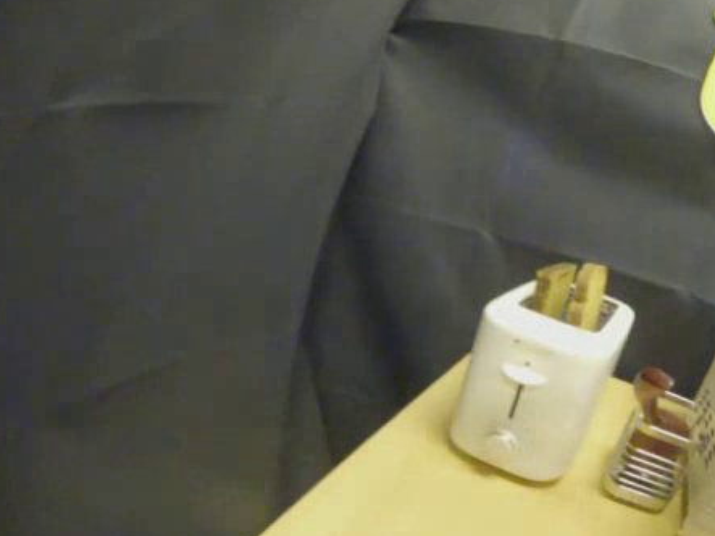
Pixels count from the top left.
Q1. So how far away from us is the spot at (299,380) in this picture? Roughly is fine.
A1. It's about 92 centimetres away.

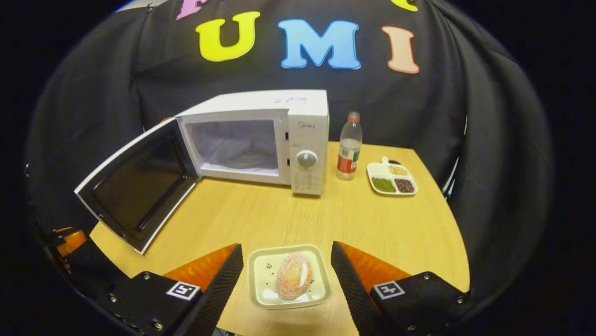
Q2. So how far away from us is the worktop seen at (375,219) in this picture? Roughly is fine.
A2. It's about 39 centimetres away.

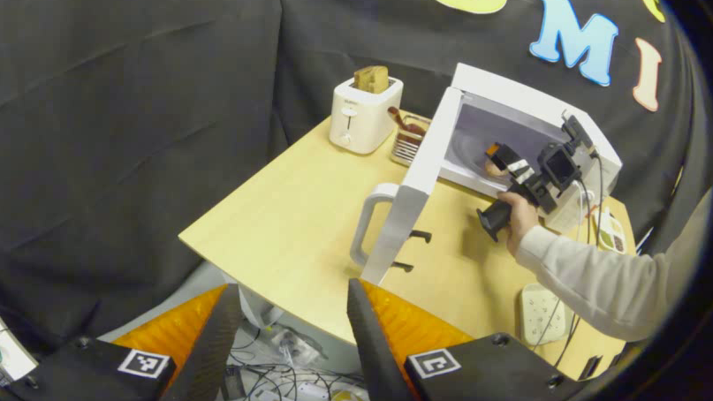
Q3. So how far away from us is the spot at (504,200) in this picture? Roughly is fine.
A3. It's about 43 centimetres away.

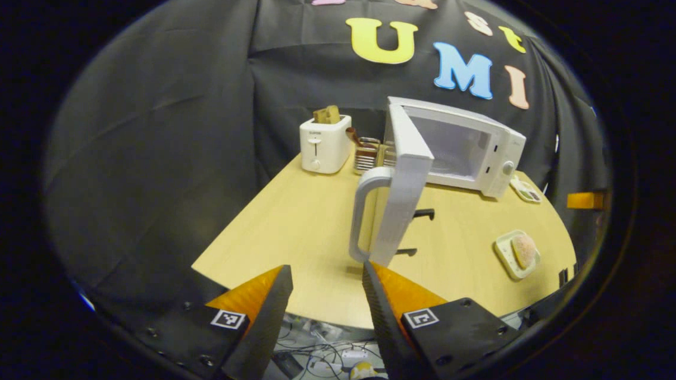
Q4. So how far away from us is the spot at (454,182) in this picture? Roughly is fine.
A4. It's about 53 centimetres away.

